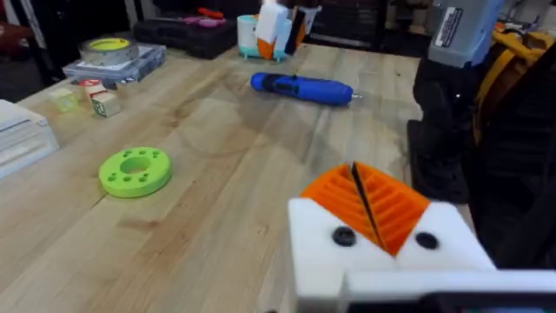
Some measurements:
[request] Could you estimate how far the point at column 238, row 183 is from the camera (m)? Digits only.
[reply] 0.426
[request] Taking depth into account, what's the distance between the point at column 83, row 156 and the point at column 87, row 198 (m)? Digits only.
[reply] 0.096
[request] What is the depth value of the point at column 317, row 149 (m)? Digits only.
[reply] 0.498
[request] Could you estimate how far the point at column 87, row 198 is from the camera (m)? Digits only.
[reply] 0.392
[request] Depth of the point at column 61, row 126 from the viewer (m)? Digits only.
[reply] 0.523
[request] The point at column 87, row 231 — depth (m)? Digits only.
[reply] 0.352
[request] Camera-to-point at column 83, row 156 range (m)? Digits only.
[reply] 0.459
